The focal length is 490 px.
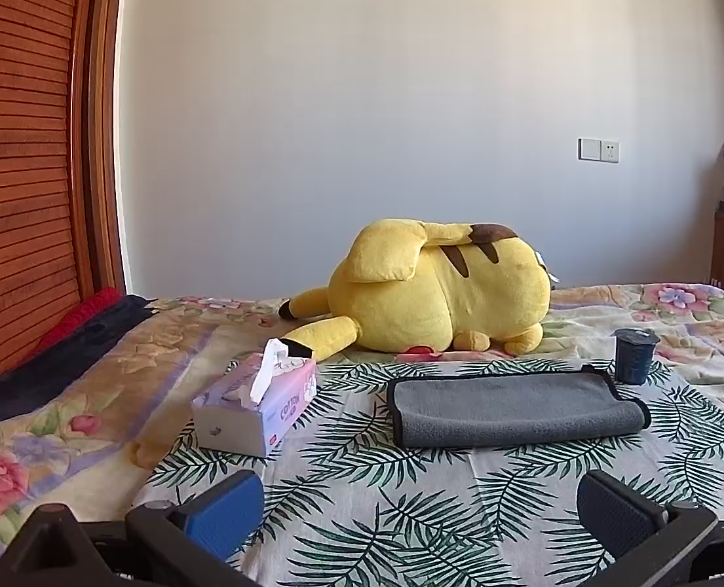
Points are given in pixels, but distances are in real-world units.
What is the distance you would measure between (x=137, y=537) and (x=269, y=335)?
813mm

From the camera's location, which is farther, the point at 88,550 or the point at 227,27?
the point at 227,27

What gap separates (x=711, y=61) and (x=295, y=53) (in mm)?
1659

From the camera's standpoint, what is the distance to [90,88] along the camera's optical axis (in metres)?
0.800

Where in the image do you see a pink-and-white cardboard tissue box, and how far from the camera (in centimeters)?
(256, 409), 44.6 centimeters

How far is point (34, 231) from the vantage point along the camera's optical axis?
705 mm

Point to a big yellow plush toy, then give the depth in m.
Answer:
(439, 295), 0.775 m

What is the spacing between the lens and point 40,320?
2.368 ft

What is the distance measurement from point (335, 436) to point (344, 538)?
0.159 meters

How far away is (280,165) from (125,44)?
0.897 meters

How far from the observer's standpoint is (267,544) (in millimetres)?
320

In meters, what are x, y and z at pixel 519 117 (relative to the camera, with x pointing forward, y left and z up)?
(1.626, -0.545, 0.654)

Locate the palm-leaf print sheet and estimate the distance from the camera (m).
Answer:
(407, 524), 0.350 m

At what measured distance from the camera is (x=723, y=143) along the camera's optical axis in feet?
5.068

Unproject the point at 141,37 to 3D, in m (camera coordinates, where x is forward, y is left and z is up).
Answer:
(1.638, 0.912, 1.058)

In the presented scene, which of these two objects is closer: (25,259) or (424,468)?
(424,468)

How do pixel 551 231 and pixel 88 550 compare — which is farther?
pixel 551 231

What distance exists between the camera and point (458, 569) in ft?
0.960

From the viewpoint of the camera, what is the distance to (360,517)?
364 millimetres

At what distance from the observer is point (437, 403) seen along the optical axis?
0.540m
